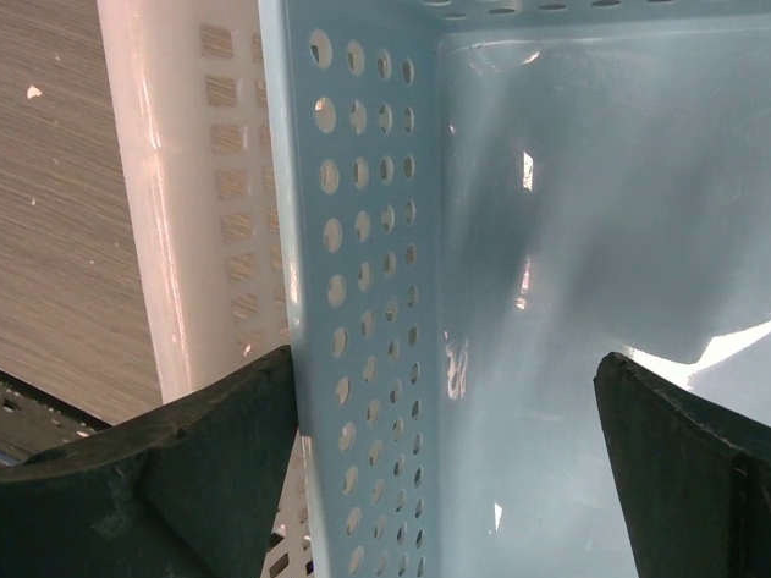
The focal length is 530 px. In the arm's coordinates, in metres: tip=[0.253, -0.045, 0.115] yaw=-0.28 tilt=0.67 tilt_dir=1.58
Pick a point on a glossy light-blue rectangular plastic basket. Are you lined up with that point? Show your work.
Glossy light-blue rectangular plastic basket: pixel (705, 182)
Where the gripper would land if it went straight down: (498, 292)
Gap right in the picture ≈ 0.082 m
Gap up in the picture ≈ 0.049 m
Picture right, in the arm's axes = (cos(yaw), sin(yaw)) = (cos(-0.28), sin(-0.28)) = (0.961, -0.276)
Picture up, in the arm's axes = (-sin(yaw), cos(yaw)) = (0.276, 0.961)
Move = gap right * picture right + gap up * picture up = 0.082 * (0.961, -0.276) + 0.049 * (0.276, 0.961) = (0.092, 0.024) m
Goal = tip + move = (0.253, -0.045) + (0.092, 0.024) = (0.345, -0.021) m
Length of the move = sqrt(0.092^2 + 0.024^2) = 0.095 m
Lined up (within 0.02 m)? 0.095 >= 0.02, so no
